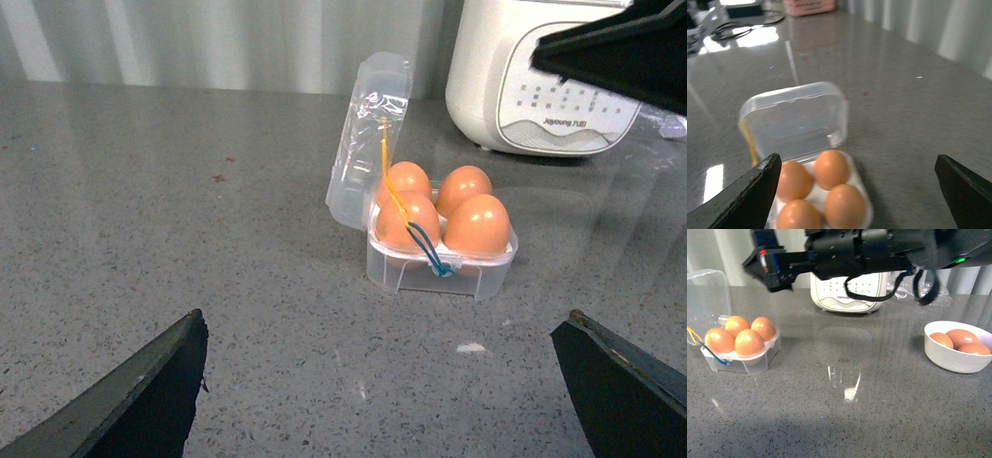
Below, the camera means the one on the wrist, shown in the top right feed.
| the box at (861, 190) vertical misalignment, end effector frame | Down: 9 centimeters |
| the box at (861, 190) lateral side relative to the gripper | Right |
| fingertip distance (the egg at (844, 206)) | 9 centimeters |
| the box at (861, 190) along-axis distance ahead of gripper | 6 centimeters |
